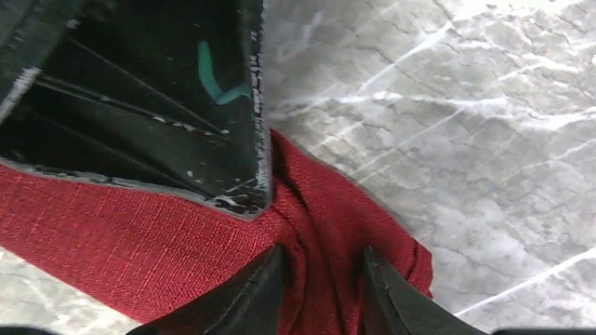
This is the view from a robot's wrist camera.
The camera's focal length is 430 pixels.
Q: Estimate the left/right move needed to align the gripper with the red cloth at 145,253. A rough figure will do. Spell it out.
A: Left by six centimetres
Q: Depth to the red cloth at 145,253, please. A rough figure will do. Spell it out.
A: Sixteen centimetres
